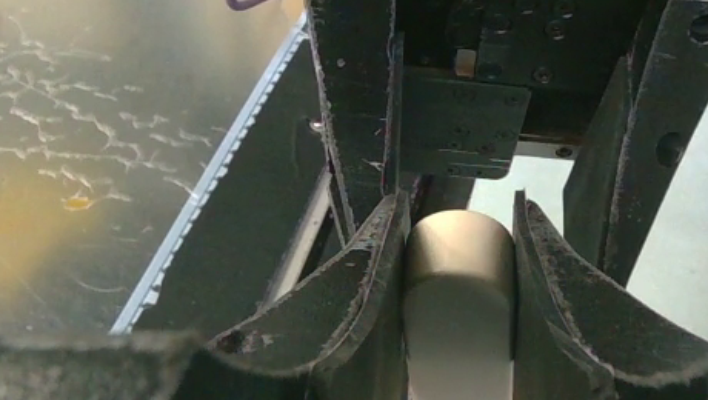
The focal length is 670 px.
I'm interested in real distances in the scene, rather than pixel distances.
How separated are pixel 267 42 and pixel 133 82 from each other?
96mm

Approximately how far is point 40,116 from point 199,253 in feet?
0.50

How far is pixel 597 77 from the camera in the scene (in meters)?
0.17

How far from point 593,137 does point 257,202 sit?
26.8 cm

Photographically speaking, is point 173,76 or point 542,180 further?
point 173,76

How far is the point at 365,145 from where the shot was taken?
17.0 centimetres

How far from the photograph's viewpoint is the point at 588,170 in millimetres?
183

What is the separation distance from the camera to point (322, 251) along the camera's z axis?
40.5 centimetres

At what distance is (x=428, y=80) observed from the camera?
0.18 meters

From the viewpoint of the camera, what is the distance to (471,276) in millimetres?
117

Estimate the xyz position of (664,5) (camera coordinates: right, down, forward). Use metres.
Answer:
(0.069, -0.043, 0.137)

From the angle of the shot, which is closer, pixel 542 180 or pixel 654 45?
pixel 654 45

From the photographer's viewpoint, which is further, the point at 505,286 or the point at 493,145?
the point at 493,145

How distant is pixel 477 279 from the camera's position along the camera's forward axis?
117 millimetres

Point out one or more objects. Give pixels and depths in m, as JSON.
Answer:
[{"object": "beige-and-white stapler", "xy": [459, 351], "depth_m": 0.128}]

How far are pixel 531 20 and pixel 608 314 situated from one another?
9.8 centimetres

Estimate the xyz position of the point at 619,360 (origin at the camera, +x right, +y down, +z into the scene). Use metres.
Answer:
(0.026, 0.016, 0.064)

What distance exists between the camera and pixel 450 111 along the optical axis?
18.8cm
